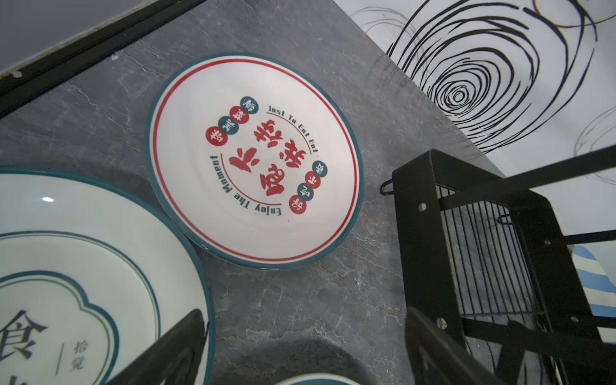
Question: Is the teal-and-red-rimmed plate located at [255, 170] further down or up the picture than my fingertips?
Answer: The teal-and-red-rimmed plate located at [255, 170] is further up in the picture.

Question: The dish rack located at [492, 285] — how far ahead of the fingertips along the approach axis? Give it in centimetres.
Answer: Approximately 16.5 cm.

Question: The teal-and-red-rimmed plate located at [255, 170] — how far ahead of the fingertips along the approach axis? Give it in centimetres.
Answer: Approximately 13.1 cm.

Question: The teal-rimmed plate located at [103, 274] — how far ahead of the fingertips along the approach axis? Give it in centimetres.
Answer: Approximately 3.9 cm.

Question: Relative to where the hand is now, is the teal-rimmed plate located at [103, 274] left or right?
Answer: Left, that's it.

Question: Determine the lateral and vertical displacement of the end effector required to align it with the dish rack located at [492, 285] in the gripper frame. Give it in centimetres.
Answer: You'd move 27.9 cm right and 17.1 cm down.

